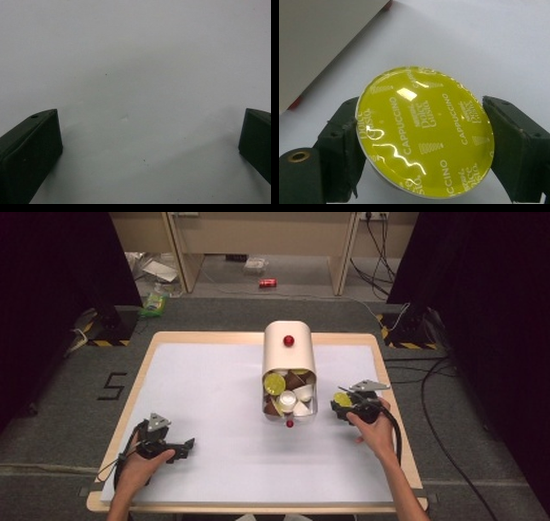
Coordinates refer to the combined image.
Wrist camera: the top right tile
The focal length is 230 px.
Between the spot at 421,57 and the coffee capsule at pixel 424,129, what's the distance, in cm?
Close to 10.9 cm.
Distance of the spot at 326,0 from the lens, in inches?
Somewhere near 5.1 in.
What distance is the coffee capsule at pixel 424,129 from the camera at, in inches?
I'd estimate 3.4 in.
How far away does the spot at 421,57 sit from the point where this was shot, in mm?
The depth is 186 mm.
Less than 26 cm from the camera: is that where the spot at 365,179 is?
Yes.
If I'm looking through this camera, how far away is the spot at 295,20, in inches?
Maybe 4.6 in.
